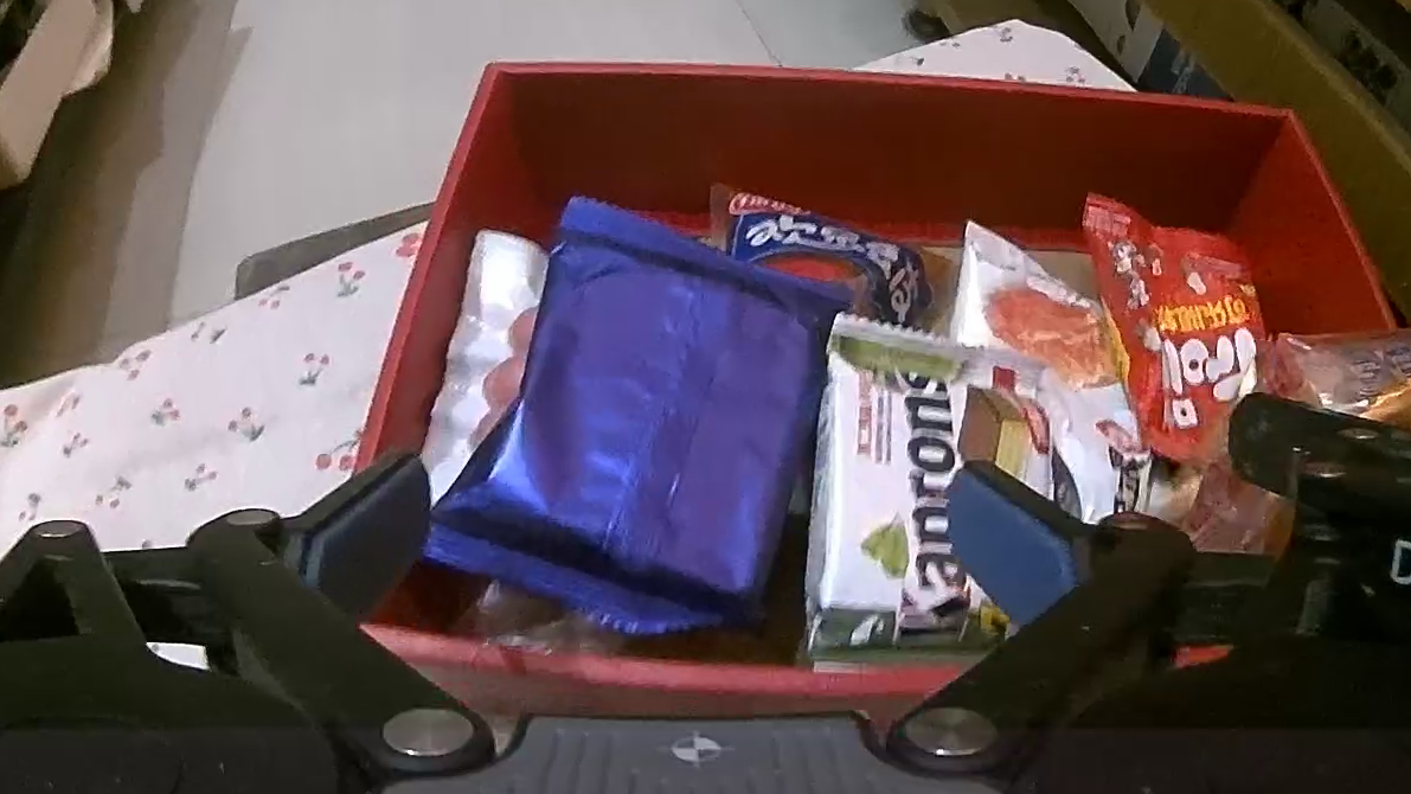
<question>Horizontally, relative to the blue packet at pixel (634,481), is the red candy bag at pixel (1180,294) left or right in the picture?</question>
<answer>Right.</answer>
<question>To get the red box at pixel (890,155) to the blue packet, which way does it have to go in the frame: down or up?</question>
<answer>Down.</answer>
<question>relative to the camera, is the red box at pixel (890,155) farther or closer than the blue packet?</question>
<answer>Farther.</answer>
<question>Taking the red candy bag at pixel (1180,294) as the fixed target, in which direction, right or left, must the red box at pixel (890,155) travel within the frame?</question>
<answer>Right.</answer>
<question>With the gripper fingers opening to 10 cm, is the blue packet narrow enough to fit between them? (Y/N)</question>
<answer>Y.</answer>
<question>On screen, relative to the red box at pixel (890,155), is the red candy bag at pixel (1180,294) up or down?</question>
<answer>Down.</answer>
